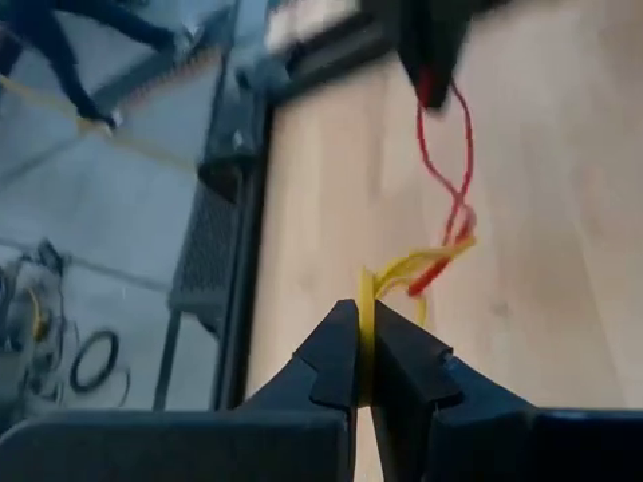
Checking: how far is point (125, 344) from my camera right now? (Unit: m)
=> 1.738
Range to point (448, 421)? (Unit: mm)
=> 56
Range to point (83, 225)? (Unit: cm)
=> 242.6
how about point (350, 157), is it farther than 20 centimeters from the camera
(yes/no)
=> yes
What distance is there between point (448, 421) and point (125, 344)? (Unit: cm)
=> 190.5
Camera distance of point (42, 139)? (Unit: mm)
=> 3487
